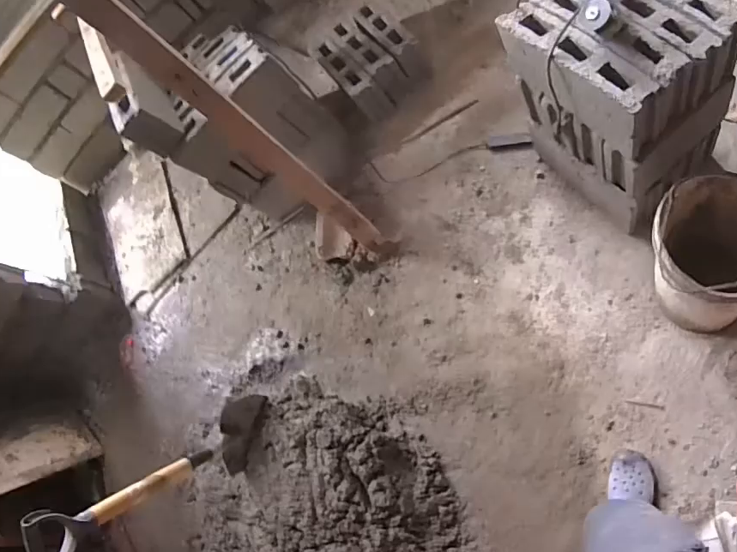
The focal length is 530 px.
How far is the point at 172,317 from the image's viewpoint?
6.574 feet

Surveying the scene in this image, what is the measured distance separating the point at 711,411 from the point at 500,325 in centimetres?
63.3

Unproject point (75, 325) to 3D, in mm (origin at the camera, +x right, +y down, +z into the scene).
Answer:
(-1335, 179, 2108)

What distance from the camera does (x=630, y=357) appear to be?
125.5 cm

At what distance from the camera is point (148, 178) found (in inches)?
92.79

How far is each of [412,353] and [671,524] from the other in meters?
1.007

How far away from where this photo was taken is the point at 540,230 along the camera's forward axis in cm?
146.5

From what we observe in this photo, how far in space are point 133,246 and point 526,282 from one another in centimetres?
173.1

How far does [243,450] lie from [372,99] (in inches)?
50.04

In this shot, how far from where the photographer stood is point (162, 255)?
214.7 centimetres

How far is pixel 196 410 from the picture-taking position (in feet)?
6.057

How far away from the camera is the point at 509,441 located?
1361 mm

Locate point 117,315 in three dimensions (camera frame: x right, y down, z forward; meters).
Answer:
(-1.113, 0.142, 2.129)

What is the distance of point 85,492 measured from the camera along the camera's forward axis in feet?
5.780

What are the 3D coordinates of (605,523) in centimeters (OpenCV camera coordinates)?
(35.5, 37.9, 68.4)

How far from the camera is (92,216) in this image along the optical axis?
2.481 metres
